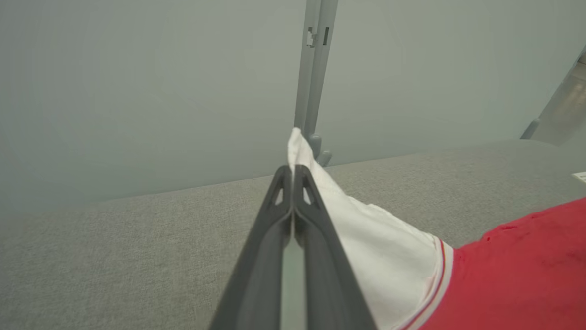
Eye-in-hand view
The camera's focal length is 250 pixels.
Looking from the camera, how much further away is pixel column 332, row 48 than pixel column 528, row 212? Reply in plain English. Relative to pixel column 528, row 212, pixel column 332, row 48 is further back by 202 mm.
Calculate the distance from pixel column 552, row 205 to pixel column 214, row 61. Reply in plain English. The distance of pixel column 552, row 205 from pixel column 214, row 61 is about 578 mm.
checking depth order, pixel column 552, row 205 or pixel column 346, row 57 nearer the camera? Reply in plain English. Of the two, pixel column 552, row 205 and pixel column 346, row 57, the one nearest the camera is pixel column 552, row 205.
